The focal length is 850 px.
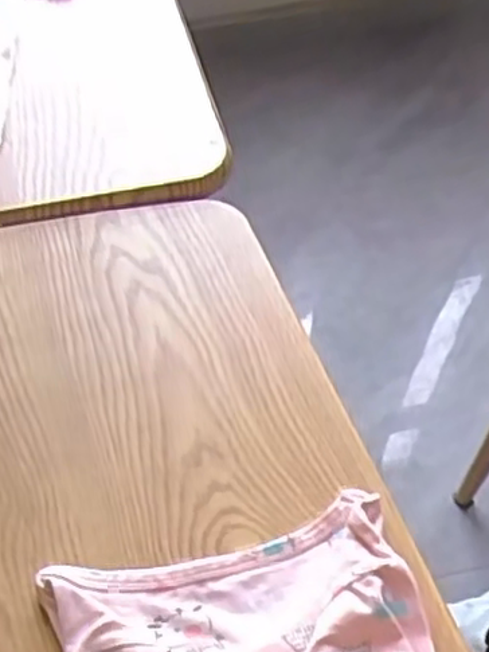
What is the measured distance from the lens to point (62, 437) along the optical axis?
52.8 cm

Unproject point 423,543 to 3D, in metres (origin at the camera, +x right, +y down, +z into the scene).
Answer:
(0.281, 0.345, 1.332)

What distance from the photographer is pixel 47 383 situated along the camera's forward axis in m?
0.552

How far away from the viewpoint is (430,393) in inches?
58.90

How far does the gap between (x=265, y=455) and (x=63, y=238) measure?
23.1 cm

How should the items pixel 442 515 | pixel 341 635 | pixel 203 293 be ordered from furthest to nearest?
pixel 442 515 > pixel 203 293 > pixel 341 635

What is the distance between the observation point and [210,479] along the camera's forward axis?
0.514 metres

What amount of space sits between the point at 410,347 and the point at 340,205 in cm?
34.1

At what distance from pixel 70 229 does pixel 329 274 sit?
1025 millimetres

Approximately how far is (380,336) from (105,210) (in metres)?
0.999

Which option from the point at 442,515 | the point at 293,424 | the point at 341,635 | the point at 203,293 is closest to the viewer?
the point at 341,635

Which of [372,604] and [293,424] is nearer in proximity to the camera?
[372,604]

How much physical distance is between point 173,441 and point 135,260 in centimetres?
15.7

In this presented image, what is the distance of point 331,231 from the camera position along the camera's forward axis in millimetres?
1690

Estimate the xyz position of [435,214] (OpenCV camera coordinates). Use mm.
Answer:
(369, -207, 1764)

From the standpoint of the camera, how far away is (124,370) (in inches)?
22.08

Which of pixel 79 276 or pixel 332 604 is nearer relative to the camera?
pixel 332 604

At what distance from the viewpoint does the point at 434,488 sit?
135.5 cm

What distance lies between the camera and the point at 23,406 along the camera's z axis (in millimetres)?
540

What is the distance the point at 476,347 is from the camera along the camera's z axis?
61.18 inches

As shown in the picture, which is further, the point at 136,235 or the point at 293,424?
the point at 136,235

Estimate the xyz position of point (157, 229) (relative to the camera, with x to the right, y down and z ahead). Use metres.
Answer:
(-0.065, -0.069, 0.645)

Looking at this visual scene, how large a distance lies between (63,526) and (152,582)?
0.065 meters
